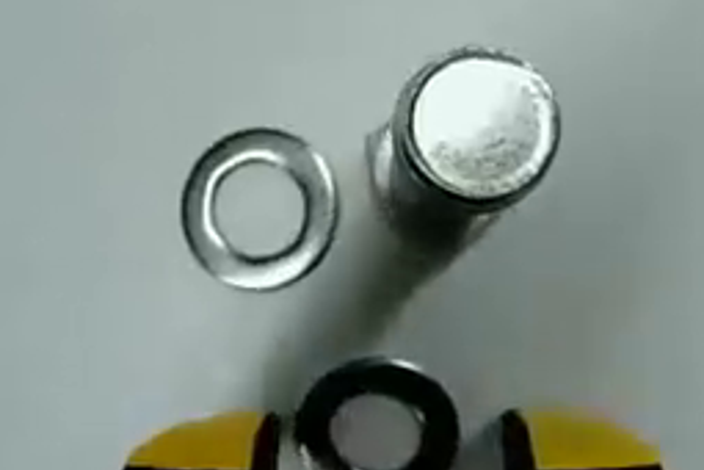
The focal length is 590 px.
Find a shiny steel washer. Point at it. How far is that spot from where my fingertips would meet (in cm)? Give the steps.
Where the fingertips would meet: pixel (371, 382), depth ≈ 12.4 cm
Shiny steel washer: pixel (274, 147), depth ≈ 13.1 cm
Forward = object depth − fingertip depth = 13.1 − 12.4 = 0.7 cm
Right of the fingertips ≈ -2.2 cm
Down from the fingertips ≈ -5.3 cm
Straight-line distance = √(forward² + right² + down²) = √(0.7² + (-2.2)² + (-5.3)²) = 5.8 cm
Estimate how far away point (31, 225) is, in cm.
13.0
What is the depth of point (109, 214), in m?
0.130
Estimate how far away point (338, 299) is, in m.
0.127
